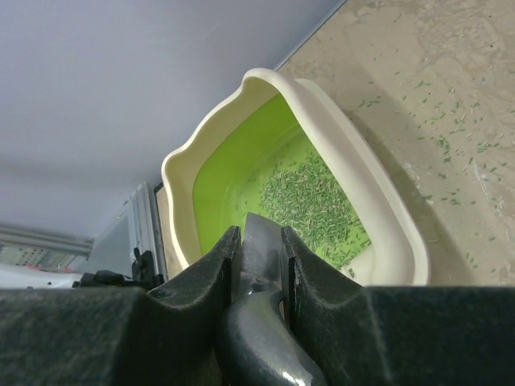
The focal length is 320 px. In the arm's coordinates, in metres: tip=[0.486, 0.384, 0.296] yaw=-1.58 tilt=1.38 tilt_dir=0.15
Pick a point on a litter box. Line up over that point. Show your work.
Litter box: pixel (278, 117)
Where the gripper would land: (386, 280)
Error right in the image: about -0.140 m
Error up in the image: about 0.271 m
Image right, in the arm's axes = (cos(yaw), sin(yaw)) = (cos(-1.58), sin(-1.58)) = (-0.009, -1.000)
Image up, in the arm's axes = (-sin(yaw), cos(yaw)) = (1.000, -0.009)
Move = error right * image right + error up * image up = -0.140 * (-0.009, -1.000) + 0.271 * (1.000, -0.009) = (0.272, 0.138) m
Goal = tip + move = (0.486, 0.384) + (0.272, 0.138) = (0.758, 0.522) m
Length of the move = sqrt(0.272^2 + 0.138^2) = 0.305 m
Lined up before moving (within 0.02 m)? 0.305 >= 0.02, so no
